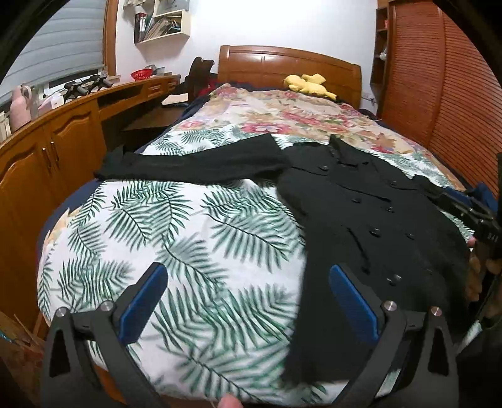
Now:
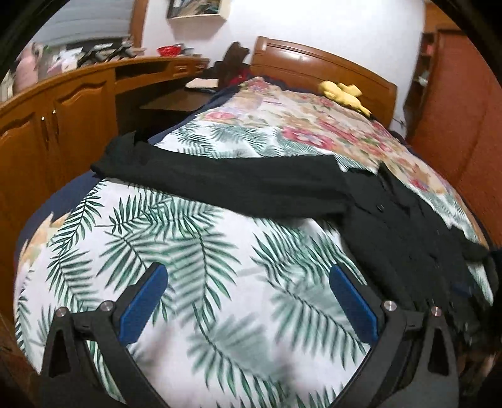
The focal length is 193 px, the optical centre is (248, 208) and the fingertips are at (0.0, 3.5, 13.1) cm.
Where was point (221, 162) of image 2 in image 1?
[185, 156]
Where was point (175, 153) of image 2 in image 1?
[154, 155]
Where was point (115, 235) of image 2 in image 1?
[116, 209]
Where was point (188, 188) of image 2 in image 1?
[163, 175]
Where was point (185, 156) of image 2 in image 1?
[161, 156]
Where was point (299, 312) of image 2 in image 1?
[232, 234]
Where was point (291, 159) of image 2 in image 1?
[235, 143]
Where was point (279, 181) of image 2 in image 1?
[225, 159]
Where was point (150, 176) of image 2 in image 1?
[137, 172]
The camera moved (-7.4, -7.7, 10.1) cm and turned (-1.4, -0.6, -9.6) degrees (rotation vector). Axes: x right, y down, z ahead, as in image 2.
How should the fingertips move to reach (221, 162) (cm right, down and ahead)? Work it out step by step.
Match in image 1: (185, 156)
Lens distortion: too large to triangulate
Estimated depth ≈ 32.2 cm
Right of the camera ≈ -4.8 cm
Down from the camera ≈ -7.9 cm
Offset = (right, down, depth) − fingertips = (-4.8, -7.9, 32.2) − (0.0, 3.5, 13.1) = (-4.8, -11.4, 19.1) cm
Would closing now pinch that exact spot? no
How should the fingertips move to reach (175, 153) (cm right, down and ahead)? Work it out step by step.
Match in image 1: (154, 155)
Lens distortion: too large to triangulate
Estimated depth ≈ 31.6 cm
Right of the camera ≈ -13.1 cm
Down from the camera ≈ -9.9 cm
Offset = (right, down, depth) − fingertips = (-13.1, -9.9, 31.6) − (0.0, 3.5, 13.1) = (-13.1, -13.4, 18.5) cm
Would closing now pinch that exact spot? no
